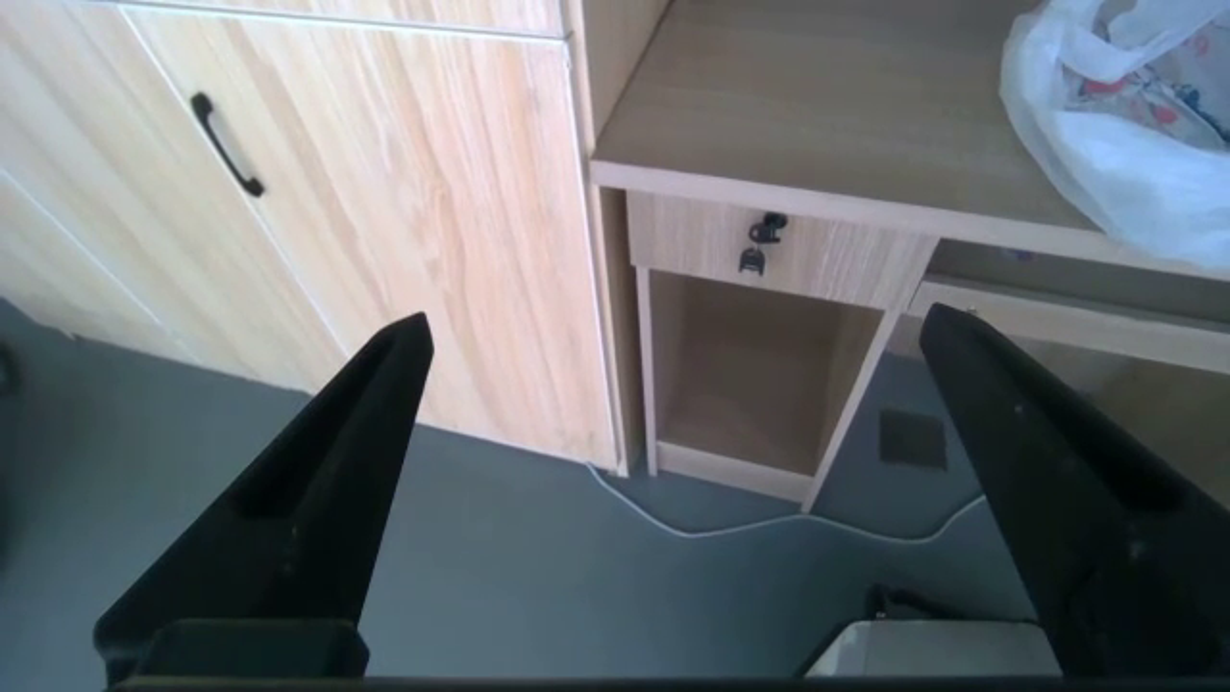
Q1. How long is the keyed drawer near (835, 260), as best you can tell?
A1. Approximately 28.5 centimetres.

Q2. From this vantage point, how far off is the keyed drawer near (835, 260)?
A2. Approximately 62.2 centimetres.

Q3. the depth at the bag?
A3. Approximately 60.0 centimetres.

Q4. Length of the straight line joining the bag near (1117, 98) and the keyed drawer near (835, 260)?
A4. Approximately 30.1 centimetres.

